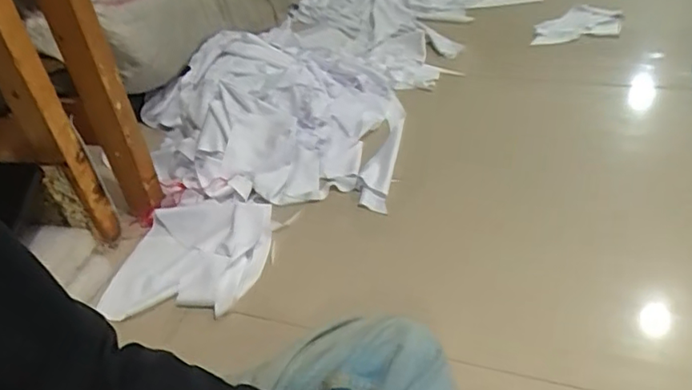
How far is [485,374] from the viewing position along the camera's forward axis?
1.847 ft

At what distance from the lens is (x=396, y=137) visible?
2.850ft

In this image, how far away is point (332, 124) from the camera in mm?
887

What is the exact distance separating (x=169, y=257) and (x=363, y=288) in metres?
0.25

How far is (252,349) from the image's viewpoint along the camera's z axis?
64.6cm

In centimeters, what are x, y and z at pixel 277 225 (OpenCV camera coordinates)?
(-8.8, 3.9, 76.2)

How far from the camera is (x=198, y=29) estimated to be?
1.04m

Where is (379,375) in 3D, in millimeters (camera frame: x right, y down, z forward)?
(25, 139, 454)

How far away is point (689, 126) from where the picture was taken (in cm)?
86.0

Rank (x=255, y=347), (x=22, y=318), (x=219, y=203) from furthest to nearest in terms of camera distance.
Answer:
(x=219, y=203) > (x=255, y=347) > (x=22, y=318)

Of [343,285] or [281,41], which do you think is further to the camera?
[281,41]

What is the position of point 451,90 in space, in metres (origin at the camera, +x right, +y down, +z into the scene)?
(0.189, -0.188, 1.064)

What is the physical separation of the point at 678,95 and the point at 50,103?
90.3cm

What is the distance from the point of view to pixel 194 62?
103.2 cm

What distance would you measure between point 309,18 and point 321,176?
0.58m

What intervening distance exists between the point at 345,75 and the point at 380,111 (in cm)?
10.1

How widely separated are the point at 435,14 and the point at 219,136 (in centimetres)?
60.3

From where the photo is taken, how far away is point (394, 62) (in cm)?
105.4

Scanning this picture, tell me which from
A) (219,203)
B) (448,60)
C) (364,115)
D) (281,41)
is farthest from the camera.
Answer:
(281,41)

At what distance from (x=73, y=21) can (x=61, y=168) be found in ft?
0.56

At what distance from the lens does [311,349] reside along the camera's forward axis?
0.48 meters

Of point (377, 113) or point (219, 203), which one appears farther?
point (377, 113)
